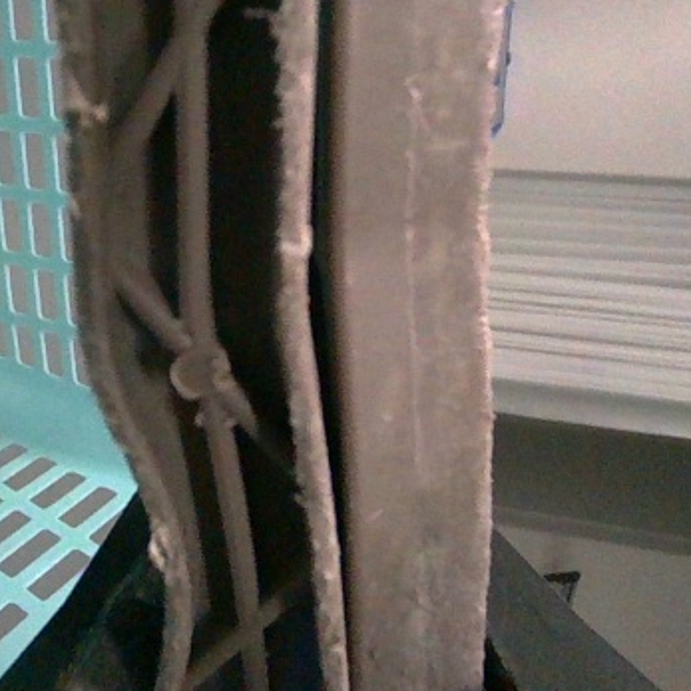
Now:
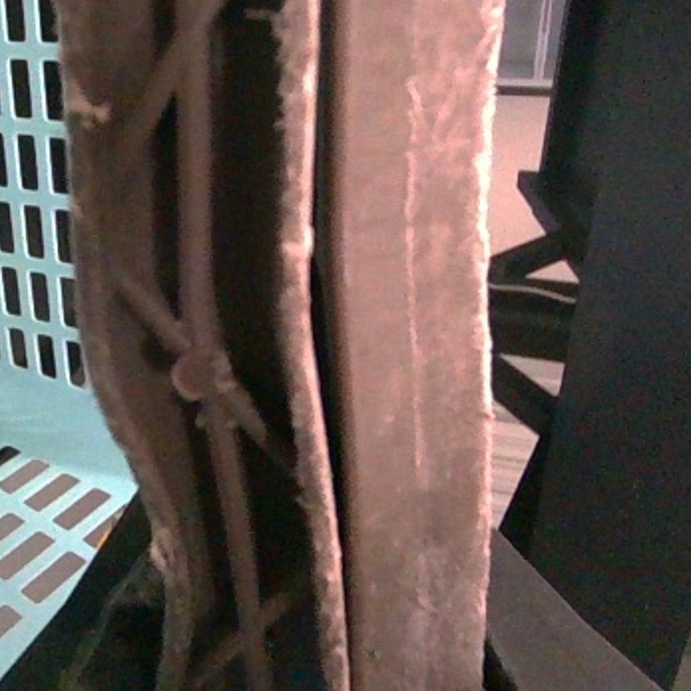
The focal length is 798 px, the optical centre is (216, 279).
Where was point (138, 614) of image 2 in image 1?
[138, 611]
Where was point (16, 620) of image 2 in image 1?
[22, 617]
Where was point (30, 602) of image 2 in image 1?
[36, 599]
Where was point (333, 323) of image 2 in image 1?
moved
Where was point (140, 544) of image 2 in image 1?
[140, 542]
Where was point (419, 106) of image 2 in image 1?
moved
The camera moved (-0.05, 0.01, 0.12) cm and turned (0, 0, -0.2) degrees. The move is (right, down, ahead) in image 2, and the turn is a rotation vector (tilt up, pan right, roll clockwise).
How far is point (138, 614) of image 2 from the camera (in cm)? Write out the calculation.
In image 1: (138, 611)
Lens distortion: small
Without the rotation = (138, 611) rotated by (0, 0, 0.2) degrees = (137, 611)
Shift in y = 611 - 614 = -3 px, too small to triangulate
Depth by eye ~ 7.5 cm
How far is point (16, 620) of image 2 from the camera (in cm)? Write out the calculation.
In image 1: (22, 617)
Lens distortion: small
Without the rotation = (22, 617) rotated by (0, 0, 0.2) degrees = (21, 616)
Shift in x = 21 - 16 = 5 px, too small to triangulate
Depth by eye ~ 25.3 cm
